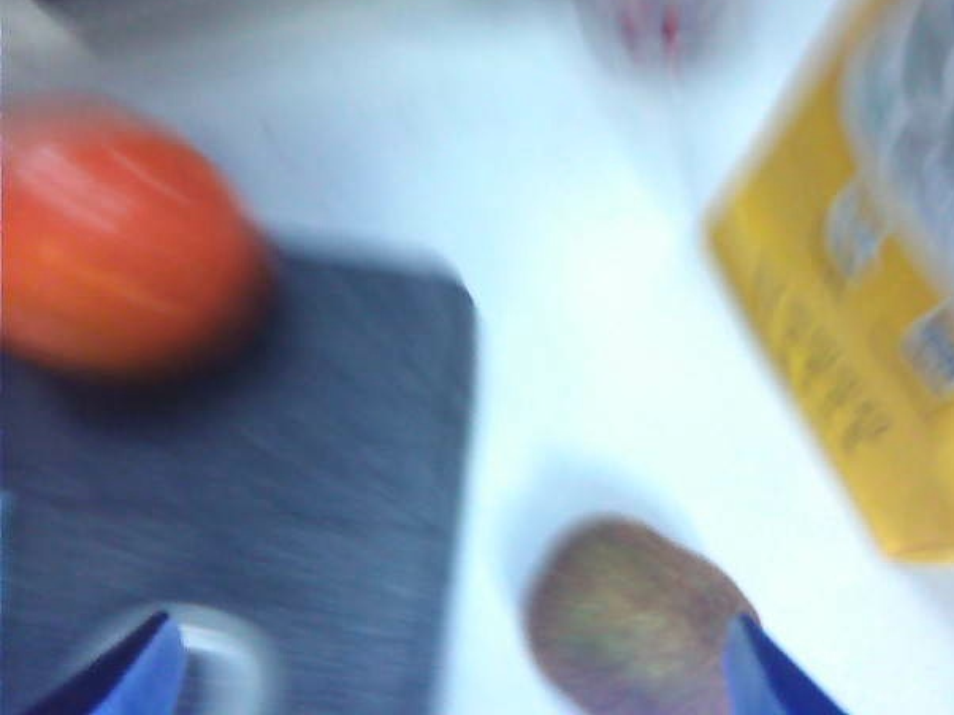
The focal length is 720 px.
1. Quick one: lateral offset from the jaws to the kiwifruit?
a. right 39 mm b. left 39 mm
a
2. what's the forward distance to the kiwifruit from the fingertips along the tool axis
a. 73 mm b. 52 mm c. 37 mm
a
